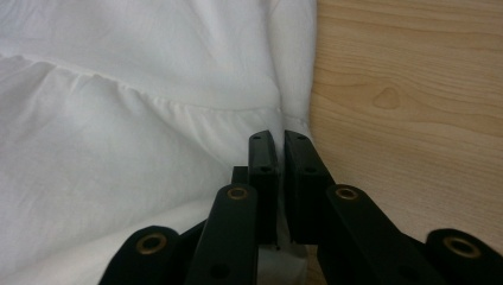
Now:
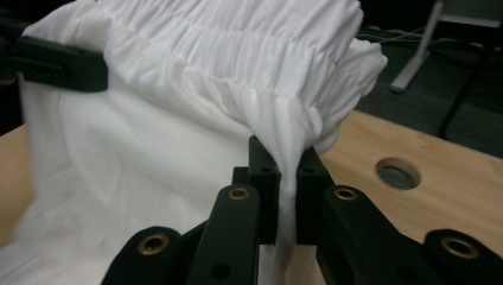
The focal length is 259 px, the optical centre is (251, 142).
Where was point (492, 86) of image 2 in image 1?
out of view
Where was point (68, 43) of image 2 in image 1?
out of view
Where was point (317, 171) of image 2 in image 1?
on the gripper
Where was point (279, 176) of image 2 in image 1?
moved
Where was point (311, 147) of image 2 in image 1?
on the gripper
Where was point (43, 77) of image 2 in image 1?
moved
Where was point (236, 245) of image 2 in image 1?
on the gripper
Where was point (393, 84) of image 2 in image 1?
out of view
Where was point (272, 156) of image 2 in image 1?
moved
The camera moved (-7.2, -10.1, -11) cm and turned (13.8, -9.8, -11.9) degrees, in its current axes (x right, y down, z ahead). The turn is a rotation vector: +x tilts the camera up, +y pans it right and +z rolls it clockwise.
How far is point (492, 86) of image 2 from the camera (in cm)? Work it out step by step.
Match in image 1: out of view, so can't triangulate
Depth ≈ 133.1 cm
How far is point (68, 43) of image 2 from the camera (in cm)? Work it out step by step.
Match in image 1: out of view, so can't triangulate
Depth ≈ 12.9 cm
